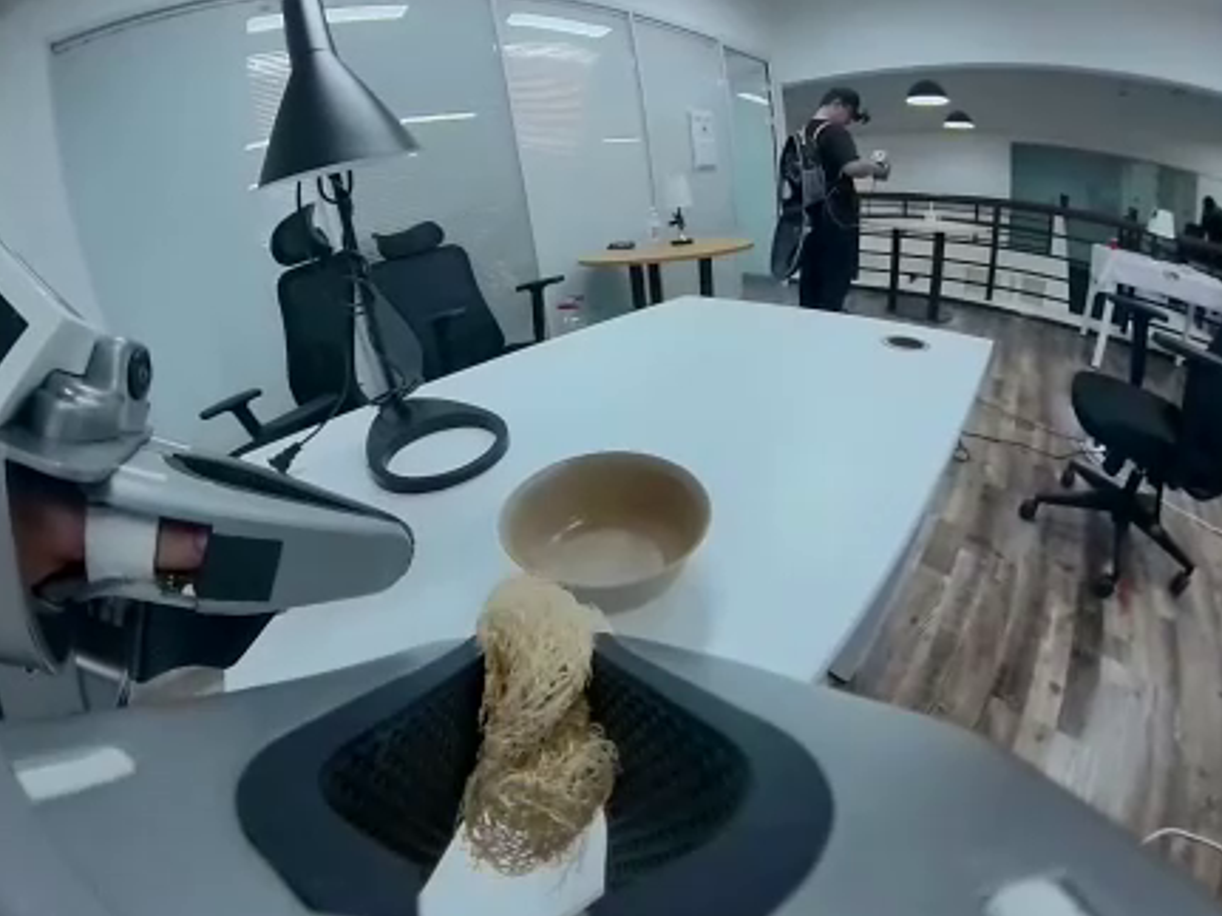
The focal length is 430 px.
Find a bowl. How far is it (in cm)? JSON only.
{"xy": [608, 526], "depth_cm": 27.3}
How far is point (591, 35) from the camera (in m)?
2.089
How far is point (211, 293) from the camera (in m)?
1.487
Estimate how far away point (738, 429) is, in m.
0.371
